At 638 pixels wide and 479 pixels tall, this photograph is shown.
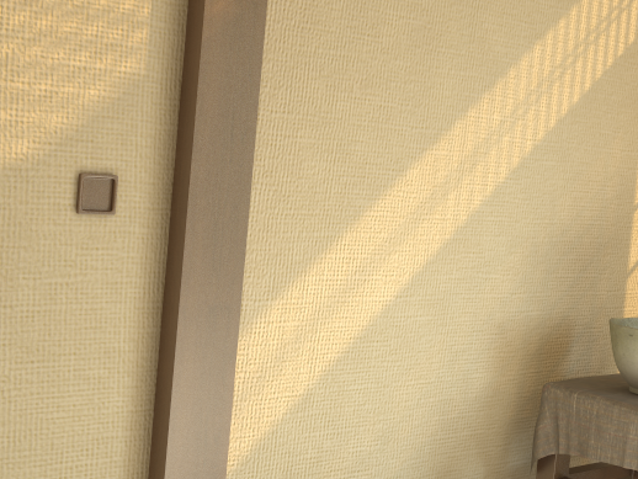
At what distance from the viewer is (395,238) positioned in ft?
11.0

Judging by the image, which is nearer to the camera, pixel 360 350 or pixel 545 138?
pixel 360 350

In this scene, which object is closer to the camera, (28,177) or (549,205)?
(28,177)

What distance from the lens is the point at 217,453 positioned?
2.94m

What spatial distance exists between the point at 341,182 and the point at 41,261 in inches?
36.2

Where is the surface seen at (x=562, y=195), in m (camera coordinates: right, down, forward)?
(0.85, -0.16, 3.79)

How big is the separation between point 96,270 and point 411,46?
119 centimetres

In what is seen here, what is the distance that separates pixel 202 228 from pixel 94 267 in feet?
0.94

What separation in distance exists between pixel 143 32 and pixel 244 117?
0.34 m

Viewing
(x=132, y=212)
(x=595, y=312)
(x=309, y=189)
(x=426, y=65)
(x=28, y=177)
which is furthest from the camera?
(x=595, y=312)

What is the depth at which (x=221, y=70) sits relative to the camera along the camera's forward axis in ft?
9.20

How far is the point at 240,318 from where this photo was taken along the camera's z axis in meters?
3.03

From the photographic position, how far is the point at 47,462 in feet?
8.99

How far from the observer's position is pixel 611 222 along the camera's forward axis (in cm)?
397

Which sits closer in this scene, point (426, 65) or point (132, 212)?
point (132, 212)

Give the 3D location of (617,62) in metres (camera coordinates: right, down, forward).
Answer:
(1.09, -0.64, 3.89)

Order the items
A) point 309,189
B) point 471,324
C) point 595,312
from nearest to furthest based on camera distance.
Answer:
point 309,189
point 471,324
point 595,312

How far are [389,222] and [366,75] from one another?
453 mm

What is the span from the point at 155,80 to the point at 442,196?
1.07 metres

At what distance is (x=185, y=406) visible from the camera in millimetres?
2866

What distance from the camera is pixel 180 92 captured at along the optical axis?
9.29 feet

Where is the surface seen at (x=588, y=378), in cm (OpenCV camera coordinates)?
(93, 48, 373)

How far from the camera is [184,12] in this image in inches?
111
